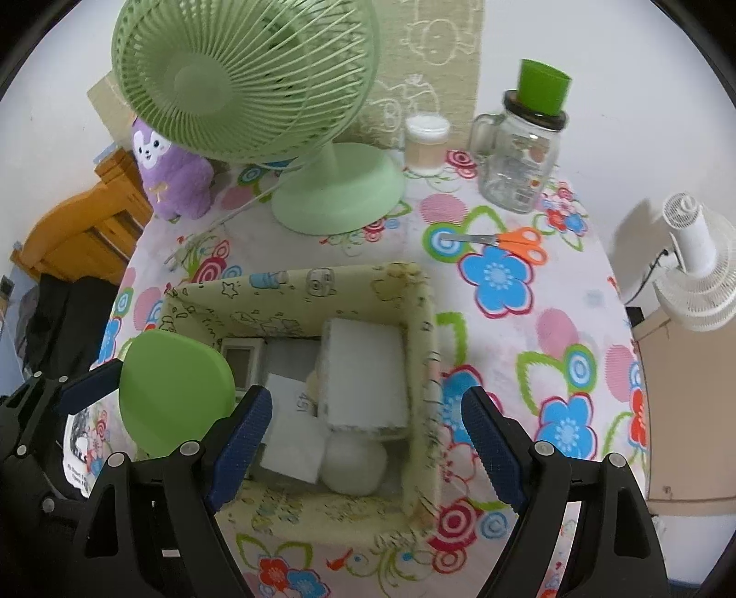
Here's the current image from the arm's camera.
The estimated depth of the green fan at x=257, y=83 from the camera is 11.7cm.
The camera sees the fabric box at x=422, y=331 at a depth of 15.5cm.
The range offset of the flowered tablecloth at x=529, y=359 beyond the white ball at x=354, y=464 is 5.4cm.
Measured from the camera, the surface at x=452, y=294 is 26.7cm away.
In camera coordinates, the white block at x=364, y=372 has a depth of 17.7cm.
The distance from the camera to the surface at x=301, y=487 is 18.8cm.
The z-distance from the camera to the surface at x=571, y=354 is 22.7cm.
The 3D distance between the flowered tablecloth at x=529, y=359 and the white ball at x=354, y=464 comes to 18.1cm.
